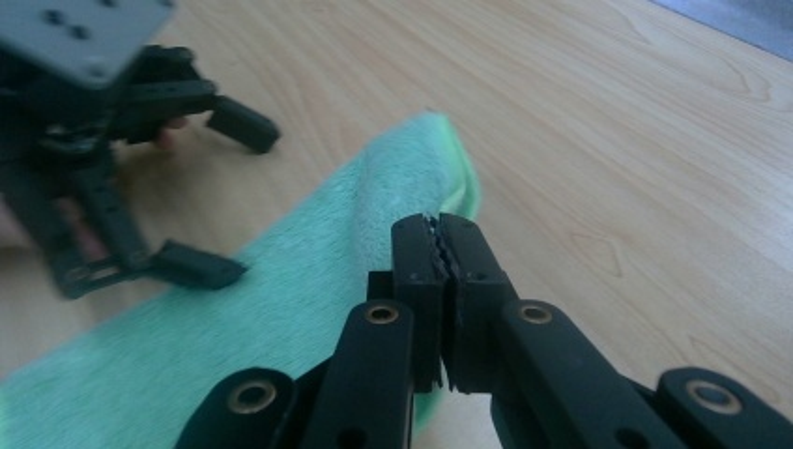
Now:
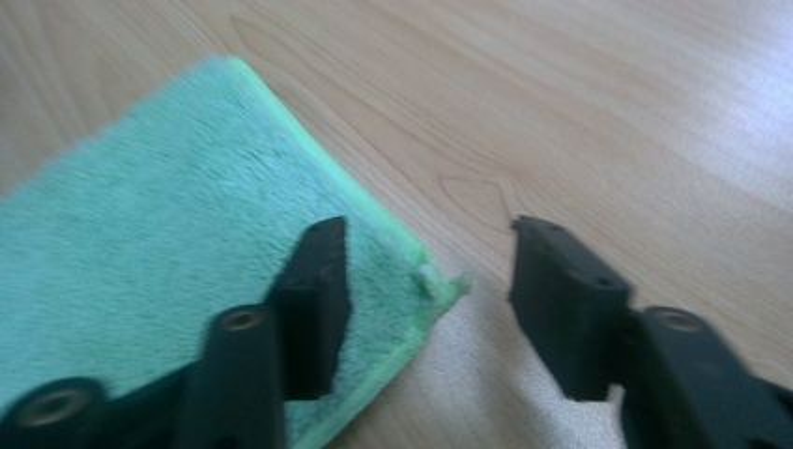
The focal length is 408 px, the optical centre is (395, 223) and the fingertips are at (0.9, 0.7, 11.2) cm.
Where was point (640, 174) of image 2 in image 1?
[712, 250]
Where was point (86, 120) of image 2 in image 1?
[335, 164]
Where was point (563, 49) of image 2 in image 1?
[660, 157]
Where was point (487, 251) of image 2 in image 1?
[602, 286]
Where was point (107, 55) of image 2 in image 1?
[345, 123]
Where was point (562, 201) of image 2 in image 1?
[654, 259]
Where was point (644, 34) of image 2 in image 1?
[722, 153]
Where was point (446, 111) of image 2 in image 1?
[576, 190]
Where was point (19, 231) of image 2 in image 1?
[308, 226]
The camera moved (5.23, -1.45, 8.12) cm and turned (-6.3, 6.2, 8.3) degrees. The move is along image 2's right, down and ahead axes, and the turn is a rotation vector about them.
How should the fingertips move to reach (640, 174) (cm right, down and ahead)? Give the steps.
In image 1: (712, 250)
Lens distortion: small
With the camera's turn undone = (712, 250) rotated by (6.3, -6.2, -8.3) degrees = (645, 165)
Parallax in y = 165 - 174 = -9 px, too small to triangulate
Depth by eye ~ 14.0 cm
Right of the camera = (x - centre x) * depth / focal length = (640 - 395) * 14.0 / 408 = 8.4 cm
Down from the camera = (y - centre y) * depth / focal length = (174 - 223) * 14.0 / 408 = -1.7 cm
From the fingertips = (right, down, depth) - fingertips = (8.4, -1.7, 14.0) - (0.9, 0.7, 11.2) = (7.5, -2.4, 2.8) cm
Between the fingers? no
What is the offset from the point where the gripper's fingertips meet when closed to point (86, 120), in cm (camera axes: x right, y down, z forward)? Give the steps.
In image 1: (335, 164)
Lens distortion: small
With the camera's turn undone = (335, 164) rotated by (6.3, -6.2, -8.3) degrees = (276, 129)
Parallax in x = 276 - 86 = 190 px
Pixels from centre = 276 - 395 = -119 px
Depth = (focal length * move right - pixels from centre * move ahead) / parallax = (408 * 5.23 - (-119) * 8.12) / 190 = (2133.84 - (-966.28)) / 190 = 3100.12 / 190 = 16.3 cm
Right of the camera ~ -12.5 cm
Down from the camera ~ -4.2 cm
From the fingertips = (right, down, depth) - fingertips = (-12.5, -4.2, 16.3) - (0.9, 0.7, 11.2) = (-13.4, -4.9, 5.1) cm
Between the fingers? no
